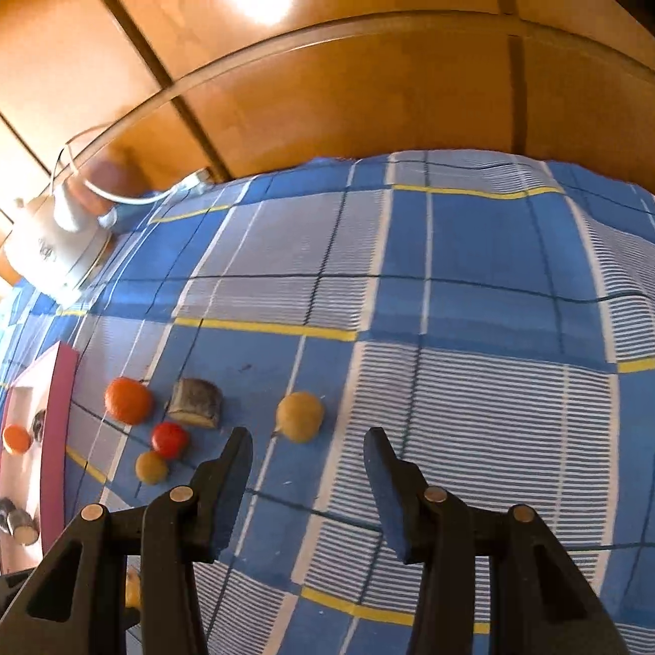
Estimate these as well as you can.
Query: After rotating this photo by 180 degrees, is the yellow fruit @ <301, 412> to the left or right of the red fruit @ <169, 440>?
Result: left
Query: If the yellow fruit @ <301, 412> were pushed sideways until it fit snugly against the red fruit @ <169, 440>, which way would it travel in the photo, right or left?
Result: left
